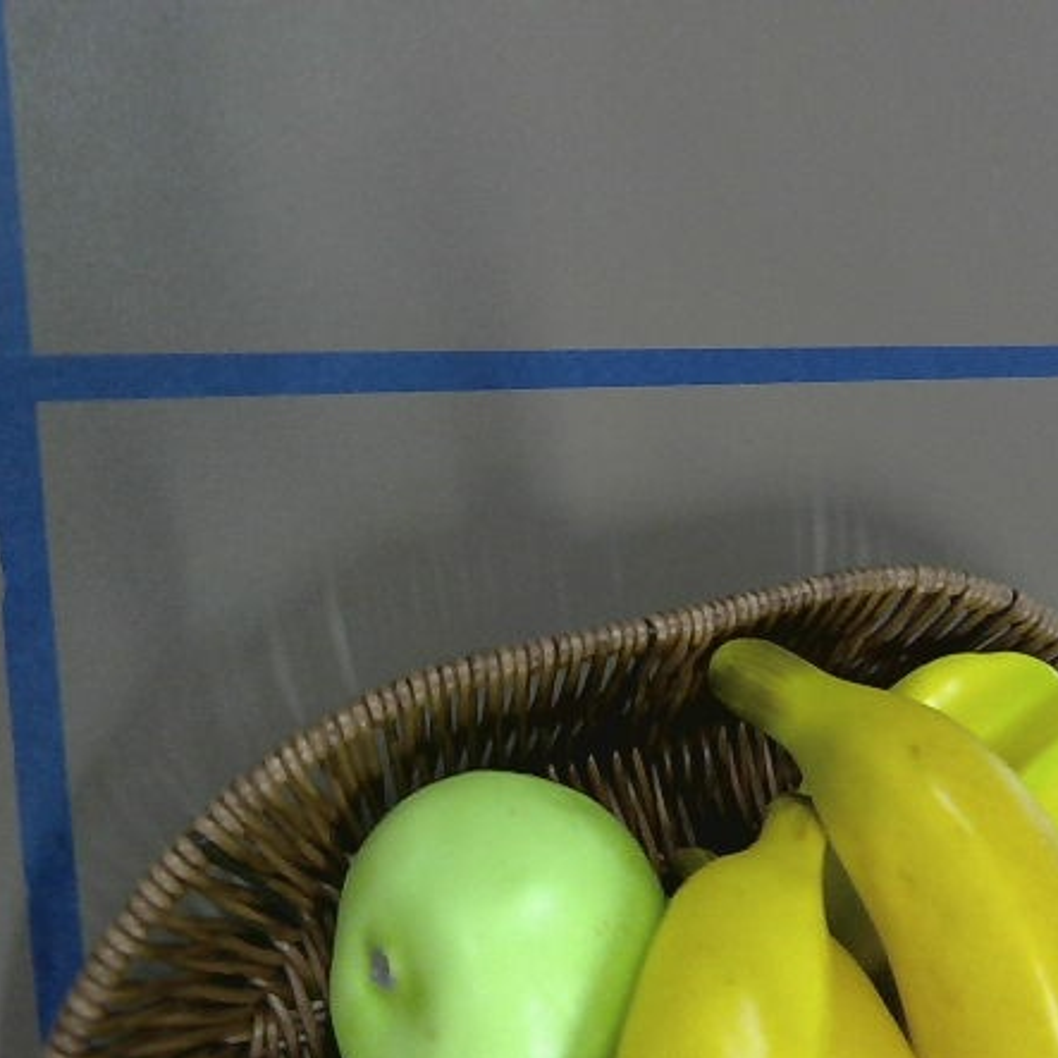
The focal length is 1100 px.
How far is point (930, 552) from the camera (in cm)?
32.5
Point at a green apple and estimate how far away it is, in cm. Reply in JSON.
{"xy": [500, 901], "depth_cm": 19.8}
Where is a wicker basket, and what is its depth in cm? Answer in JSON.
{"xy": [192, 1025], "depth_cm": 22.7}
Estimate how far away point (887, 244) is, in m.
0.322
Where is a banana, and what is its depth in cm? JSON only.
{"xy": [963, 870], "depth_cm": 19.8}
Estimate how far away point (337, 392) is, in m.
0.260
